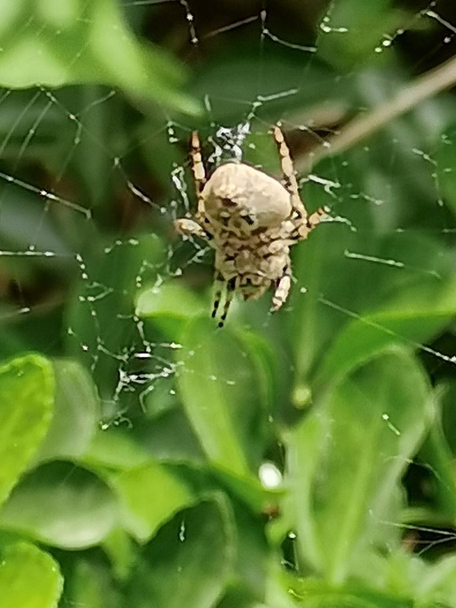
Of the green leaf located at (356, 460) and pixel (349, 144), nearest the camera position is the green leaf located at (356, 460).
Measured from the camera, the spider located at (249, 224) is 0.141 meters away.
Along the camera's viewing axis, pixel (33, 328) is 0.150 meters out.
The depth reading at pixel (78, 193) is 0.159 meters.
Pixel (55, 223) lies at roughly 0.160 meters from the camera.
